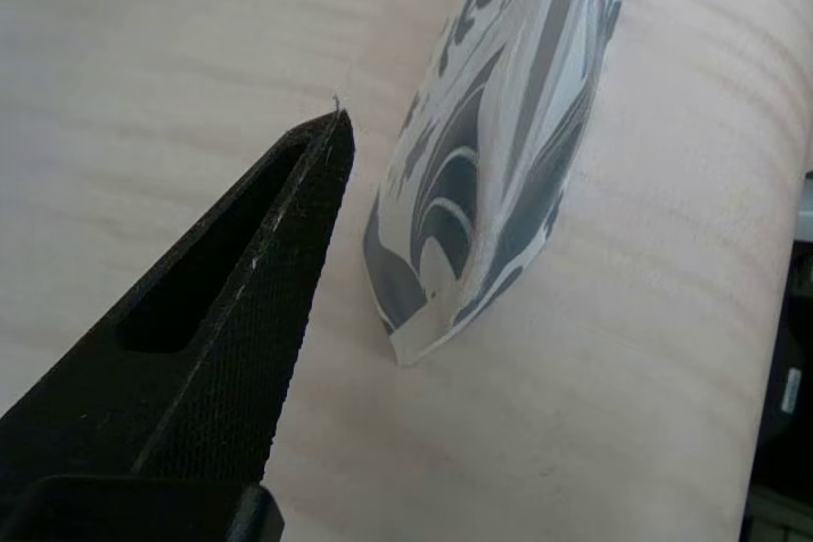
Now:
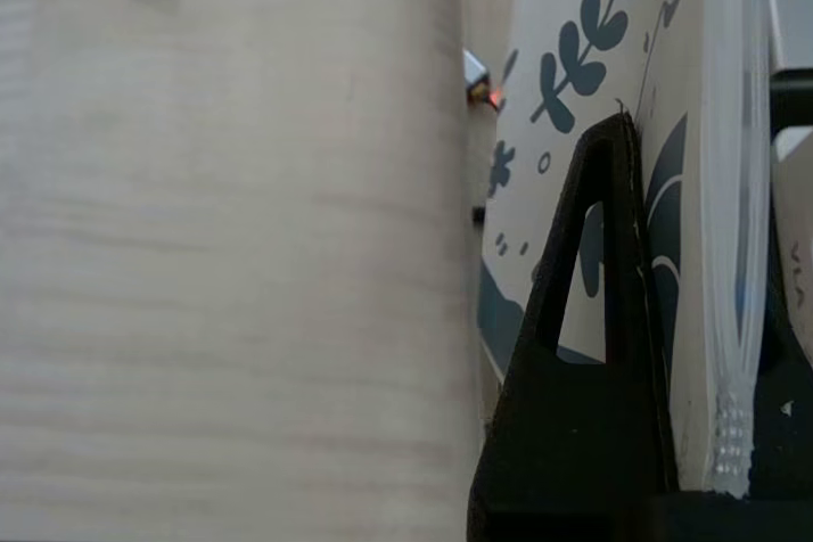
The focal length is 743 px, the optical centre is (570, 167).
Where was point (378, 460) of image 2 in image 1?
[771, 52]
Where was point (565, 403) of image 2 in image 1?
on the gripper
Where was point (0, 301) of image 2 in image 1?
out of view
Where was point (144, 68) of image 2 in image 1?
out of view
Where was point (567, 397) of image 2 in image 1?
on the gripper
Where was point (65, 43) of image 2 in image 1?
out of view
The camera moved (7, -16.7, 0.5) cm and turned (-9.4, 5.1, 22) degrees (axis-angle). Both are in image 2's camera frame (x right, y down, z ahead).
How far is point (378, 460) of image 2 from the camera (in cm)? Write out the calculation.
Match in image 1: (771, 52)
Lens distortion: small
Corrected for the turn = (771, 52) rotated by (9.4, -5.1, -22) degrees = (628, -129)
Parallax in y = -129 - 460 = -589 px
Pixels from centre = -129 - 167 = -296 px
Depth = (focal length * move down - pixels from centre * move ahead) / parallax = (743 * (-16.7) - (-296) * 0.5) / (-589) = (-12408.1 - (-148)) / (-589) = -12260.1 / (-589) = 20.8 cm
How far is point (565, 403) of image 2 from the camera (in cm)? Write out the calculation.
Match in image 1: it moves with the camera, so can't triangulate
Depth by eye ≈ 7.8 cm
